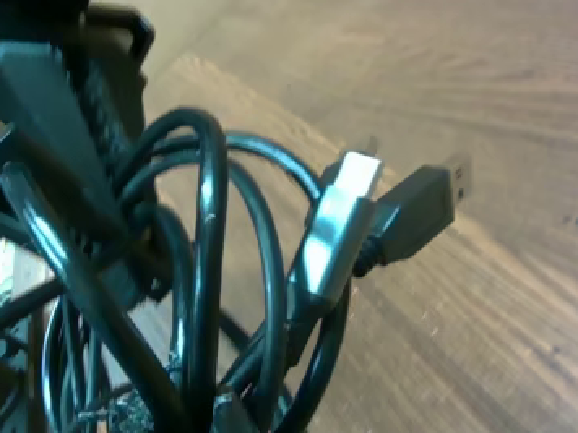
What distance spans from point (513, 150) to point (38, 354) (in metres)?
0.453

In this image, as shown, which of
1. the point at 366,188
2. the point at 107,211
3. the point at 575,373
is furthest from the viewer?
the point at 575,373

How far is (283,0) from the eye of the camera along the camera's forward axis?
32.76 inches

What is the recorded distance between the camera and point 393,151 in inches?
17.38

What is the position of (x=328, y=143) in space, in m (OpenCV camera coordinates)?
(0.034, -0.067, 0.499)

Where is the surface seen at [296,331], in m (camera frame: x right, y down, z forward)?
(0.001, 0.023, 0.107)

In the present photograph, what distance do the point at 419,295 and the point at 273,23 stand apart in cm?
57.3

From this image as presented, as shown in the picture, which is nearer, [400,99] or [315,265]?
[315,265]

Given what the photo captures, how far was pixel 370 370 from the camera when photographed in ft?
1.047

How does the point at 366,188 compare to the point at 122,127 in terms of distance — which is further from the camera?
the point at 122,127

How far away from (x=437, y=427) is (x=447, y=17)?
40.0 cm

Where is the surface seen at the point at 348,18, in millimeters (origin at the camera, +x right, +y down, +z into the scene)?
(69, -239, 656)

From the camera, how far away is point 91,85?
15.3cm

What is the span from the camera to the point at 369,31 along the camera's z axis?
1.980 ft

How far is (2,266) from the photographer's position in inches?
109.23

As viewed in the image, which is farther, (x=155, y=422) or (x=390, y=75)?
(x=390, y=75)

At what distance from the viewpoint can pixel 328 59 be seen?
613 mm

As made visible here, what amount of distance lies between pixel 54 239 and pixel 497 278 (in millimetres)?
284

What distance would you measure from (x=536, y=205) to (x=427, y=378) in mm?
124

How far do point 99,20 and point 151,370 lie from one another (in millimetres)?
141

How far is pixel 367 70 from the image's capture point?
549mm

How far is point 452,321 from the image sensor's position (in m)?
0.315

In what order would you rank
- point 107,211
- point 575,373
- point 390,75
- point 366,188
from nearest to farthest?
point 366,188, point 107,211, point 575,373, point 390,75
